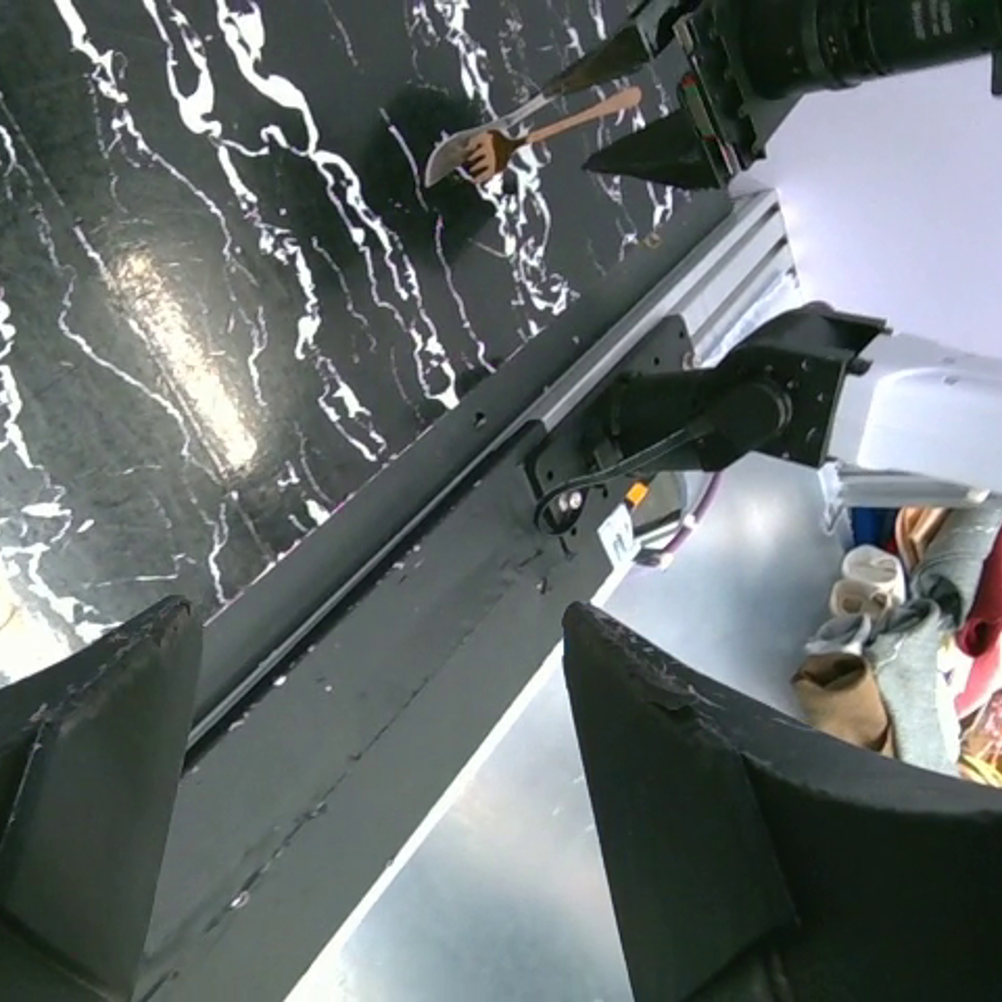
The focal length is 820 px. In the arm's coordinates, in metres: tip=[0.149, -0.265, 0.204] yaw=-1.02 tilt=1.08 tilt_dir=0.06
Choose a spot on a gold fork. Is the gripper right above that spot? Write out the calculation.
Gold fork: pixel (493, 147)
Spot straight below the gripper: (31, 567)
Error right in the image ~ 0.240 m
Error up in the image ~ 0.230 m
Image right, in the arm's axes = (cos(yaw), sin(yaw)) = (cos(-1.02), sin(-1.02)) = (0.523, -0.852)
Image up, in the arm's axes = (-sin(yaw), cos(yaw)) = (0.852, 0.523)
Move = error right * image right + error up * image up = 0.240 * (0.523, -0.852) + 0.230 * (0.852, 0.523) = (0.321, -0.084) m
New position = tip + move = (0.149, -0.265) + (0.321, -0.084) = (0.470, -0.349) m
Distance to move = sqrt(0.321**2 + (-0.084)**2) = 0.332 m
Lined up (within 0.02 m)? 0.332 >= 0.02, so no
